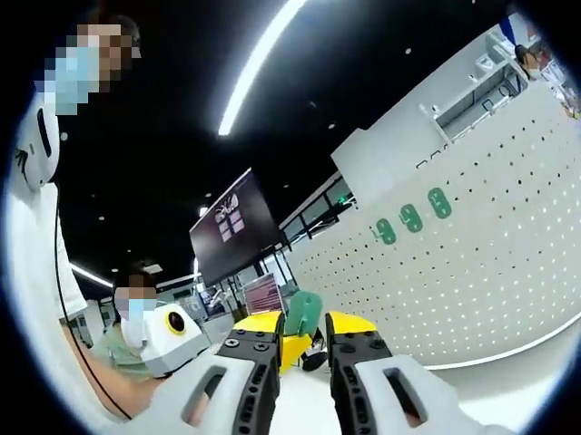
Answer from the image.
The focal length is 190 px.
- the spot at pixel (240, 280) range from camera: 413.4 cm
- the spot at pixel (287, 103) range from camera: 201.3 cm
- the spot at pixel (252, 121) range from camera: 208.0 cm
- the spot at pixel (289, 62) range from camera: 146.1 cm
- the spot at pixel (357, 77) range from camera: 185.1 cm
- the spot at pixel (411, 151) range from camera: 226.0 cm
